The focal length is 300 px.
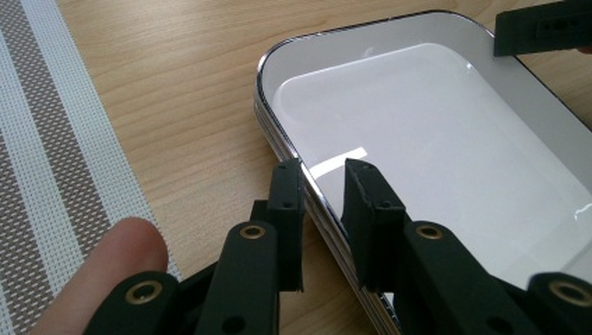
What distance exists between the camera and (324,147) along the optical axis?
0.443ft

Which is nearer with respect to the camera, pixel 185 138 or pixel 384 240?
pixel 384 240

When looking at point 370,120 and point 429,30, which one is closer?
point 370,120

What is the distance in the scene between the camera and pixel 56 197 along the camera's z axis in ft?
0.373

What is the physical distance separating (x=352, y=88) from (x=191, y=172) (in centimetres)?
9.2

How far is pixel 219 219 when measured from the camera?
0.123m

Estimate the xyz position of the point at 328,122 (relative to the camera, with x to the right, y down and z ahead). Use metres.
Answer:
(0.015, -0.022, 0.144)

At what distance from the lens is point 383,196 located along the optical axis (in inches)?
2.96

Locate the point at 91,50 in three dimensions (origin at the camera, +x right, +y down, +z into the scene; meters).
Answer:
(-0.101, -0.057, 0.148)

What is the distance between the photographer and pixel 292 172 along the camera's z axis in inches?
3.38

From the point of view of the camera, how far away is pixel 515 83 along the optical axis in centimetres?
17.2

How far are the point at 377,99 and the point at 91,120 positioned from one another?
0.137m

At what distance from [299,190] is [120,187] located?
0.082 meters

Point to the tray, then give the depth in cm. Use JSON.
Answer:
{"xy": [432, 140], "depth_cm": 15.6}

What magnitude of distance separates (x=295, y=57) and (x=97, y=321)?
119 mm

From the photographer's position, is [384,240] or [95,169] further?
[95,169]

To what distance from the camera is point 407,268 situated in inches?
2.62

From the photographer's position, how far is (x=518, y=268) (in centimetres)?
12.3
